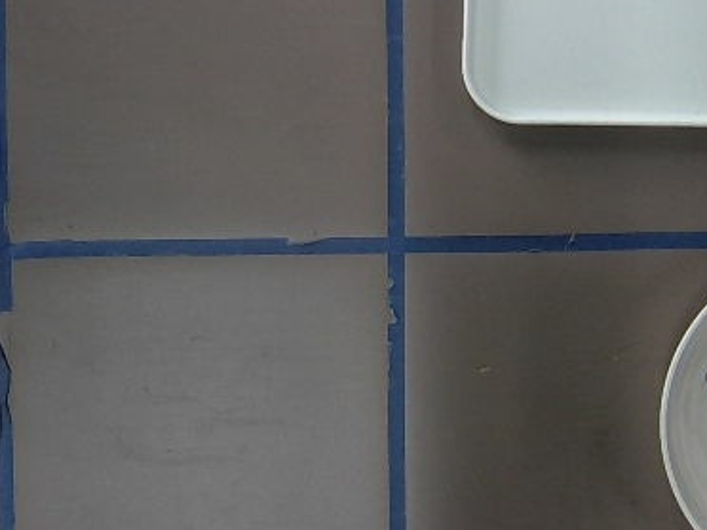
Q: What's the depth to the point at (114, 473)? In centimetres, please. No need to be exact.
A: approx. 53 centimetres
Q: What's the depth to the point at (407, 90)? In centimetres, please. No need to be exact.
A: approx. 52 centimetres
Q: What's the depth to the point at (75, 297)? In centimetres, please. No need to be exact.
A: approx. 53 centimetres
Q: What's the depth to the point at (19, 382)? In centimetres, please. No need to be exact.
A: approx. 53 centimetres
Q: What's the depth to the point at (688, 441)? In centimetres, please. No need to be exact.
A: approx. 51 centimetres
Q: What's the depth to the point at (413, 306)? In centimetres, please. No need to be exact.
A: approx. 52 centimetres
